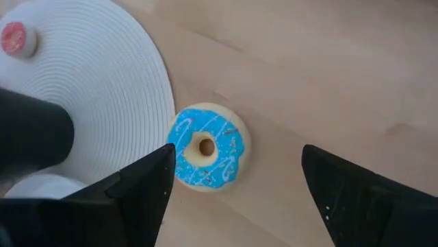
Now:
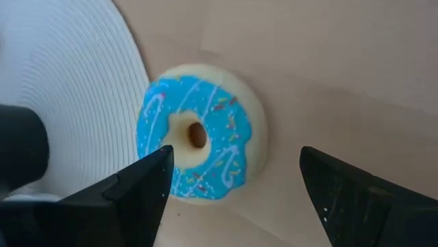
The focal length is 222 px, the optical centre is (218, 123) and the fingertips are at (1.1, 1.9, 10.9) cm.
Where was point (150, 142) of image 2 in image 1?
[177, 147]
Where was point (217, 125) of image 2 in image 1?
[224, 143]
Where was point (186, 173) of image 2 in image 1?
[199, 169]
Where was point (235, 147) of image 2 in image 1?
[233, 157]
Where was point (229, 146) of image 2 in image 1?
[229, 156]
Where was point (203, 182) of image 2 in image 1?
[210, 176]
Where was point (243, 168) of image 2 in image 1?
[236, 170]
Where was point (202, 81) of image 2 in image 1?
[218, 116]
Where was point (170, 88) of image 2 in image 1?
[198, 116]
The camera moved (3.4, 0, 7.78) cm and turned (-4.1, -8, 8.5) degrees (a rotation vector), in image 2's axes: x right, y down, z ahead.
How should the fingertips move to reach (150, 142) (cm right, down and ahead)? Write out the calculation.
In image 1: (177, 147)
Lens distortion: small
Without the rotation = (177, 147) rotated by (4.1, 8, -8.5) degrees = (211, 134)
Shift in x = 211 - 150 = 61 px
Pixels from centre = 211 - 218 = -7 px
Depth = (focal length * move right - pixels from centre * move ahead) / shift = (222 * 3.4 - (-7) * 7.78) / 61 = (754.8 - (-54.46)) / 61 = 809.26 / 61 = 13.3 cm
Right of the camera = (x - centre x) * depth / focal length = (150 - 218) * 13.3 / 222 = -4.1 cm
Down from the camera = (y - centre y) * depth / focal length = (142 - 123) * 13.3 / 222 = 1.1 cm
From the fingertips = (right, down, depth) - fingertips = (-4.1, 1.1, 13.3) - (1.1, 1.9, 10.9) = (-5.2, -0.8, 2.4) cm
Between the fingers? no
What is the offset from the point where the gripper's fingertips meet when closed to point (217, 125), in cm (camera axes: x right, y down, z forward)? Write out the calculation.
In image 1: (224, 143)
Lens distortion: small
Without the rotation = (224, 143) rotated by (4.1, 8, -8.5) degrees = (257, 124)
Shift in x = 257 - 217 = 40 px
Pixels from centre = 257 - 218 = 39 px
Depth = (focal length * move right - pixels from centre * move ahead) / shift = (222 * 3.4 - 39 * 7.78) / 40 = (754.8 - 303.42) / 40 = 451.38 / 40 = 11.3 cm
Right of the camera = (x - centre x) * depth / focal length = (217 - 218) * 11.3 / 222 = -0.1 cm
Down from the camera = (y - centre y) * depth / focal length = (125 - 123) * 11.3 / 222 = 0.1 cm
From the fingertips = (right, down, depth) - fingertips = (-0.1, 0.1, 11.3) - (1.1, 1.9, 10.9) = (-1.2, -1.8, 0.4) cm
Between the fingers? maybe
